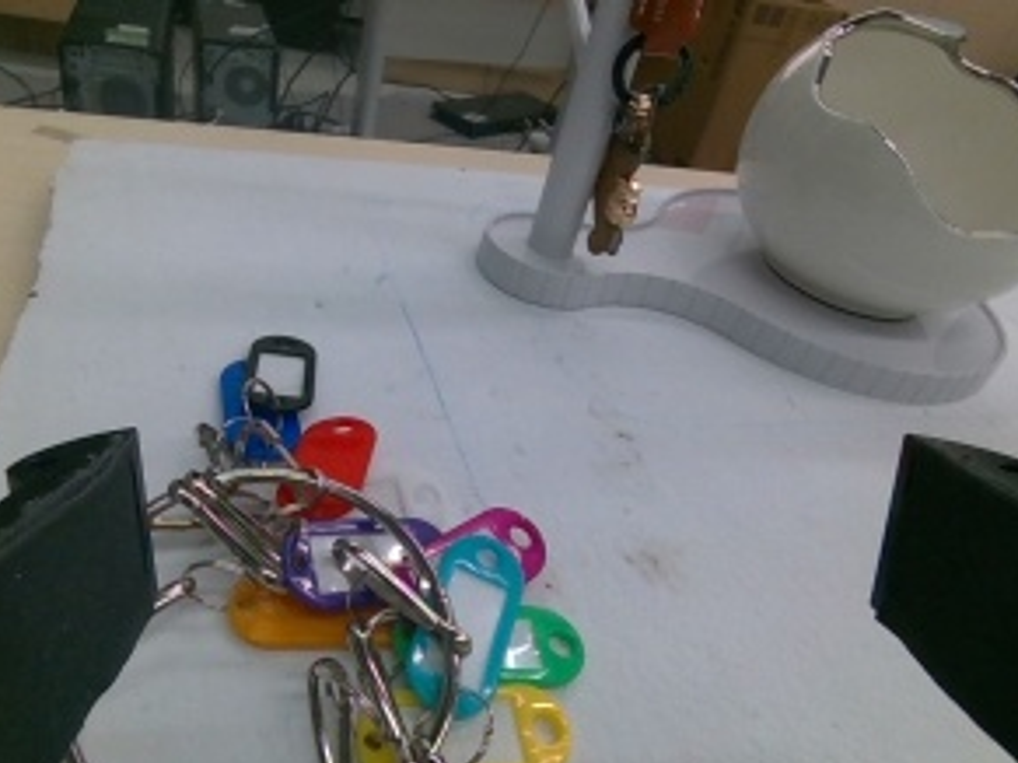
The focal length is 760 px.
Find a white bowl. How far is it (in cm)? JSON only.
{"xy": [914, 187], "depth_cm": 27.8}
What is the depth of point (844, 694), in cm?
19.9
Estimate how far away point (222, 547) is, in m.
0.191
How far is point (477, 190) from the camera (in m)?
0.394
